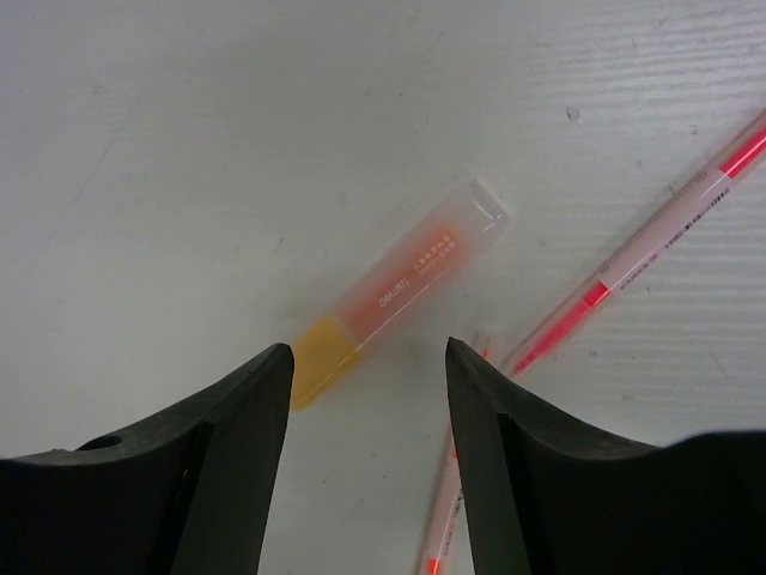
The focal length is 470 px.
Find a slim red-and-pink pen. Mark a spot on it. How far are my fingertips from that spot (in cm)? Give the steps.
Where the fingertips would meet: pixel (368, 352), depth ≈ 14.9 cm
Slim red-and-pink pen: pixel (713, 182), depth ≈ 15.7 cm
Forward = object depth - fingertip depth = 15.7 - 14.9 = 0.8 cm
Right of the fingertips ≈ 11.5 cm
Down from the fingertips ≈ -5.5 cm
Total distance = √(forward² + right² + down²) = √(0.8² + 11.5² + (-5.5)²) = 12.8 cm
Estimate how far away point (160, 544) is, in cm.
6.5
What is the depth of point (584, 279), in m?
0.17
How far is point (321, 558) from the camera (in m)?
0.23
